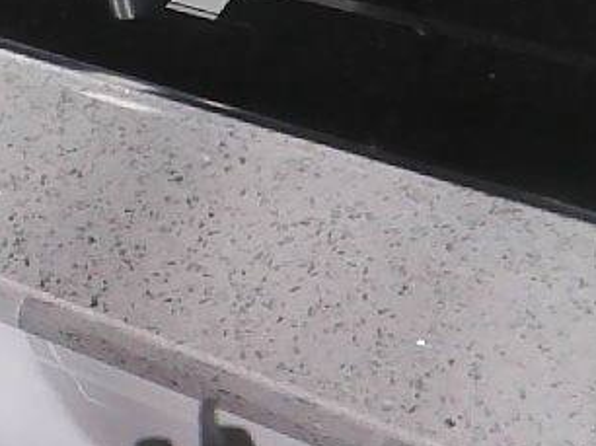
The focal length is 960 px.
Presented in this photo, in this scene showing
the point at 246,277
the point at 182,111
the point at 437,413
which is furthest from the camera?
the point at 182,111

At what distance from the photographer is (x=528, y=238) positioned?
30.7 cm

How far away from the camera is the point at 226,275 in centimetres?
30.1

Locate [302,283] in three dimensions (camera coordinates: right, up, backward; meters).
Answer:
(0.001, -0.019, -0.300)

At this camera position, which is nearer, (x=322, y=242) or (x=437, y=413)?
(x=437, y=413)

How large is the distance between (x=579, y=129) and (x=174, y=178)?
0.131 metres

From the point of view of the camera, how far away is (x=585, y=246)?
305mm

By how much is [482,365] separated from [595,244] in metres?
0.054

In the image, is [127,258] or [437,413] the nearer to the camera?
[437,413]

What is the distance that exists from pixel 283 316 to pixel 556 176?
0.096 m

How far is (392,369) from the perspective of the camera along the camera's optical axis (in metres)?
0.285

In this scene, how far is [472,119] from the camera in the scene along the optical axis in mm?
324

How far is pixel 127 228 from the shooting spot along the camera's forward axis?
0.310m

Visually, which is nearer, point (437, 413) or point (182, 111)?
point (437, 413)

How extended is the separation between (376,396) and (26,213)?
0.424ft

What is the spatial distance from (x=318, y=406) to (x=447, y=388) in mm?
37

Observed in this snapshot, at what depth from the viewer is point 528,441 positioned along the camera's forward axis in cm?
27.3

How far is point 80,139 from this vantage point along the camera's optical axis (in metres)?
0.329

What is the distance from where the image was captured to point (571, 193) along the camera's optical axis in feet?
1.015

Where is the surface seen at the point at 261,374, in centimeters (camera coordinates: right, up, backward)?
(-1.1, -4.5, -28.4)

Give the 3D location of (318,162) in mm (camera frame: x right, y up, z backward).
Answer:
(7, 20, -323)

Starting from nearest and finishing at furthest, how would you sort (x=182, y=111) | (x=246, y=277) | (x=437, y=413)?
(x=437, y=413) → (x=246, y=277) → (x=182, y=111)
